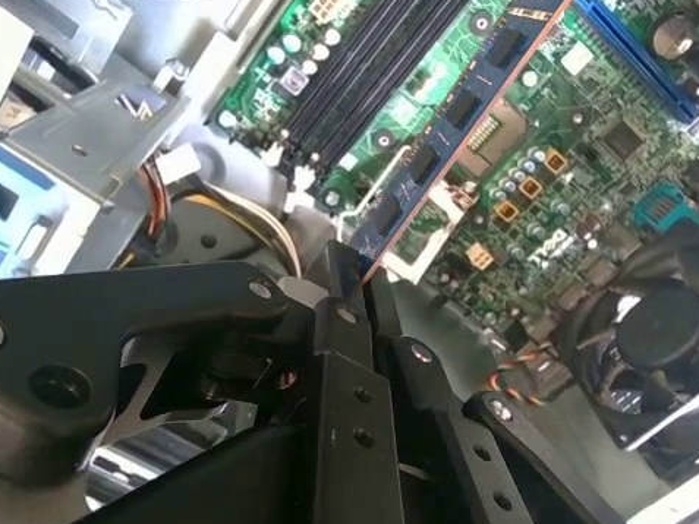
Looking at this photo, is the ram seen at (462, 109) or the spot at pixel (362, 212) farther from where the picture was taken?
the spot at pixel (362, 212)

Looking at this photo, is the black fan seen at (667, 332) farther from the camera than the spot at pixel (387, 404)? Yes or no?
yes

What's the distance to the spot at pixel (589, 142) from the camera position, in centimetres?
32.9 cm

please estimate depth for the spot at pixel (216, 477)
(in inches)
2.8 in

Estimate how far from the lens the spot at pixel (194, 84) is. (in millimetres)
306 mm

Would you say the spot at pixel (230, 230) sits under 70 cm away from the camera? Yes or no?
yes

